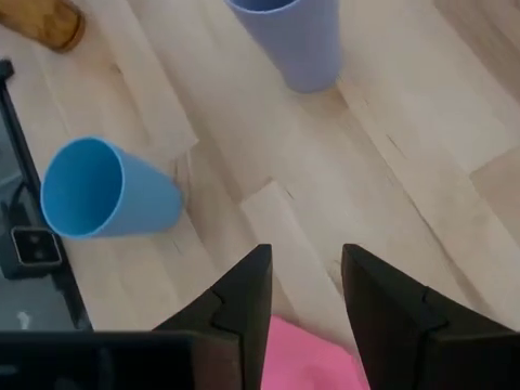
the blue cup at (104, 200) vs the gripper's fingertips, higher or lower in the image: higher
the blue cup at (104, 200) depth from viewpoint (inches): 12.8
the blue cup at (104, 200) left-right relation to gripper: left
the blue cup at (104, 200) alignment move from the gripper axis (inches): left 6.8; down 2.4
